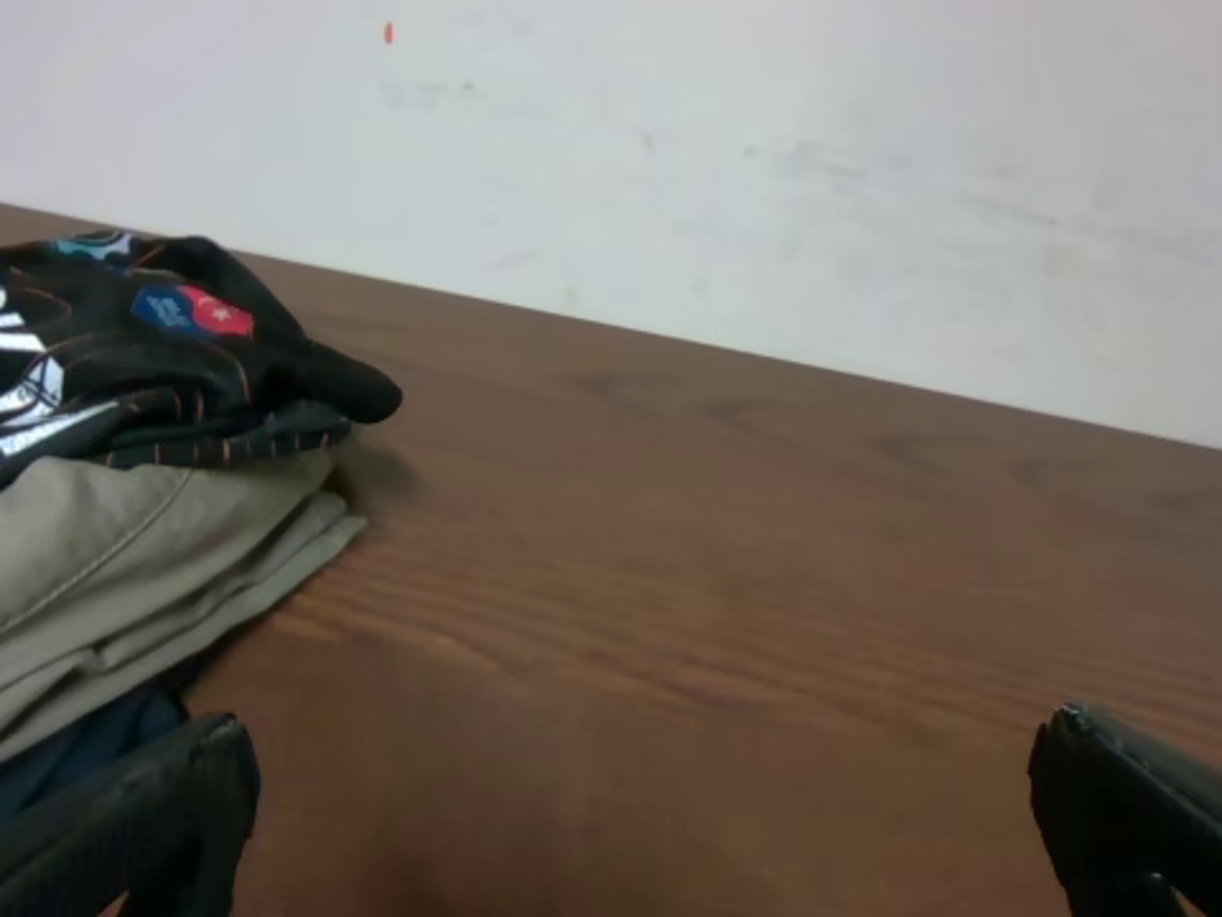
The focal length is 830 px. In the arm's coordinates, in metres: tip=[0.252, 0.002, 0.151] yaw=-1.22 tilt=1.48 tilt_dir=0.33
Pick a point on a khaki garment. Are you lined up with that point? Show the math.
Khaki garment: at (82, 587)
Going straight down, the gripper lands: below the picture
Offset right in the picture ≈ -0.141 m
Offset up in the picture ≈ 0.115 m
Picture right, in the arm's axes = (cos(yaw), sin(yaw)) = (cos(-1.22), sin(-1.22)) = (0.344, -0.939)
Picture up, in the arm's axes = (-sin(yaw), cos(yaw)) = (0.939, 0.344)
Move = offset right × picture right + offset up × picture up = -0.141 × (0.344, -0.939) + 0.115 × (0.939, 0.344) = (0.059, 0.172) m
Target = tip + move = (0.252, 0.002) + (0.059, 0.172) = (0.311, 0.174) m
Distance to move = √(0.059² + 0.172²) = 0.182 m
Lined up (within 0.02 m)? 0.182 ≥ 0.02, so no
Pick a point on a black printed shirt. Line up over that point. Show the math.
Black printed shirt: at (57, 357)
Going straight down, the gripper lands: below the picture
Offset right in the picture ≈ -0.176 m
Offset up in the picture ≈ 0.171 m
Picture right, in the arm's axes = (cos(yaw), sin(yaw)) = (cos(-1.22), sin(-1.22)) = (0.344, -0.939)
Picture up, in the arm's axes = (-sin(yaw), cos(yaw)) = (0.939, 0.344)
Move = offset right × picture right + offset up × picture up = -0.176 × (0.344, -0.939) + 0.171 × (0.939, 0.344) = (0.100, 0.224) m
Target = tip + move = (0.252, 0.002) + (0.100, 0.224) = (0.352, 0.226) m
Distance to move = √(0.100² + 0.224²) = 0.245 m
Lined up already (within 0.02 m)? 0.245 ≥ 0.02, so no
